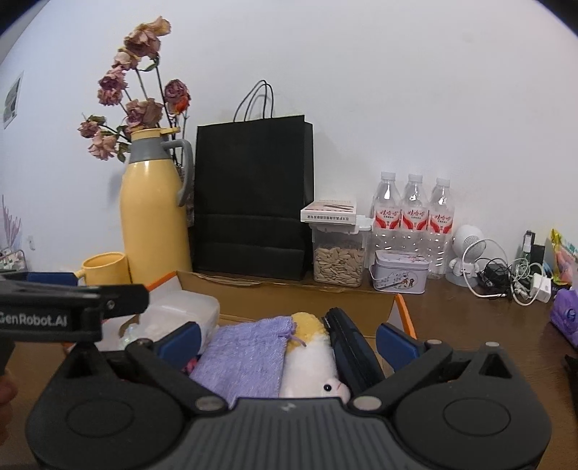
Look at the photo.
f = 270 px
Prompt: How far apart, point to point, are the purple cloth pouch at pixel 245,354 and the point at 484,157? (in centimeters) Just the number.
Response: 64

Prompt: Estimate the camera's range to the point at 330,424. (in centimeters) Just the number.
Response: 5

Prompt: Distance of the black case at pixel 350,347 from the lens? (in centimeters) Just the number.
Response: 22

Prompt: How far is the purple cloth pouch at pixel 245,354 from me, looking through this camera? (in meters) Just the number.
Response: 0.24

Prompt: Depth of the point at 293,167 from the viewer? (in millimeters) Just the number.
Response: 484

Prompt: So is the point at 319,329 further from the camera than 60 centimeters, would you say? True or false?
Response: False

